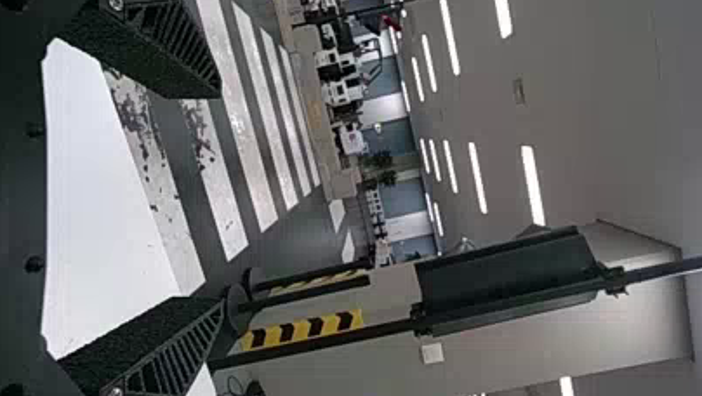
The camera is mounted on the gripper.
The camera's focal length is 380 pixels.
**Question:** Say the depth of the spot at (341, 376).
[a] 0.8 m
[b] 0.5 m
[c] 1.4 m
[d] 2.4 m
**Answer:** [d] 2.4 m

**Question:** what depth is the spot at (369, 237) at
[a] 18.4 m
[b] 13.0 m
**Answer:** [b] 13.0 m

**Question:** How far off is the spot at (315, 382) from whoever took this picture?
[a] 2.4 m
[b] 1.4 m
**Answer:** [a] 2.4 m

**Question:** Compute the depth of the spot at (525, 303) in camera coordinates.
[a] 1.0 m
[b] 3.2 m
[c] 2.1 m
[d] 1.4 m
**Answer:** [d] 1.4 m

